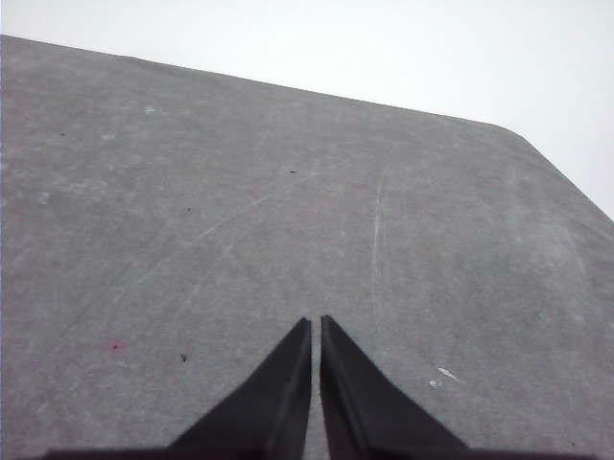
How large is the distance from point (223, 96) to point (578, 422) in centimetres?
53.2

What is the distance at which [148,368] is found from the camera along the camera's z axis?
9.11 inches

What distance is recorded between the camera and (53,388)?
21.2cm

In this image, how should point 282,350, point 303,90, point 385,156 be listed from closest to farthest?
point 282,350
point 385,156
point 303,90

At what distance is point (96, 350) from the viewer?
0.770 feet

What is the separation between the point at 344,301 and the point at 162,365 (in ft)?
0.41

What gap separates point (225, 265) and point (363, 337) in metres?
0.11

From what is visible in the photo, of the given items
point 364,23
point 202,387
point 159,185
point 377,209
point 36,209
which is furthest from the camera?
point 364,23

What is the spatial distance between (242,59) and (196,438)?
0.66 meters

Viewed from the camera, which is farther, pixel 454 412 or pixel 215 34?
pixel 215 34

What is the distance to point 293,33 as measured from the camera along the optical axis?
0.64 meters

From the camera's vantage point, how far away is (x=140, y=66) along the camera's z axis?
0.63 meters

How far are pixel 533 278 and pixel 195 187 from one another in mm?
304

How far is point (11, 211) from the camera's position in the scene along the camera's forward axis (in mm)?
314

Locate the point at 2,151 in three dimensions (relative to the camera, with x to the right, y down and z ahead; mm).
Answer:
(-270, -66, 375)

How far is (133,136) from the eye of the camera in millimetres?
445

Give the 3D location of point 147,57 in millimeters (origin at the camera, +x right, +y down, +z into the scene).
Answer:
(-252, -256, 654)

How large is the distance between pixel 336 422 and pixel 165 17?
2.196 feet

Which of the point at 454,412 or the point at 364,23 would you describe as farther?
the point at 364,23

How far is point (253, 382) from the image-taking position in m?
0.09

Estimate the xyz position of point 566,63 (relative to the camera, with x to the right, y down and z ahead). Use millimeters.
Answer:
(388, -255, 673)

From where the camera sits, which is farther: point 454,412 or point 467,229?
point 467,229

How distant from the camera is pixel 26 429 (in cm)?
19.4
